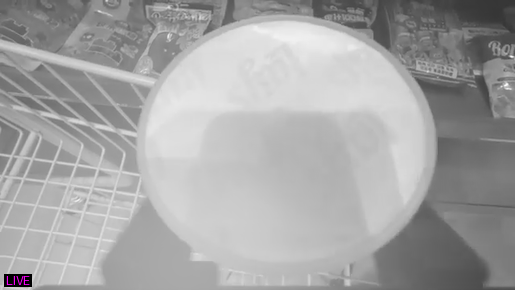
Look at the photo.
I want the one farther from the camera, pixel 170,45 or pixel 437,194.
pixel 437,194
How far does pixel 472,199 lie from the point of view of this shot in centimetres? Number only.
87.2
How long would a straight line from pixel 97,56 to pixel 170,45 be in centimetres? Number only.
11.6
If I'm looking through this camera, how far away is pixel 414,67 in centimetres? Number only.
44.6
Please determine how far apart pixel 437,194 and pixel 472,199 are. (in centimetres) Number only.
12.2
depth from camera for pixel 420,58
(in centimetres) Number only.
45.6
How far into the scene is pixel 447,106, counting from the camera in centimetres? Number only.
46.0
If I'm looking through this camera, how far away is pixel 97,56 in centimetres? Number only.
40.7
